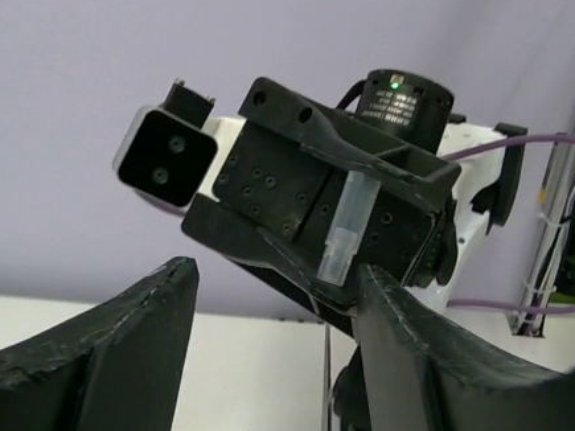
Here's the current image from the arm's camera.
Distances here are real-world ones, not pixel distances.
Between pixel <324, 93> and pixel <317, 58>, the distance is 45 millimeters.
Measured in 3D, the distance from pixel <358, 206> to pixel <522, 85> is 598 millimeters.
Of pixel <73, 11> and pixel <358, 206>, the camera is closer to pixel <358, 206>.
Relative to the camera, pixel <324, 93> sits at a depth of 677 millimeters.
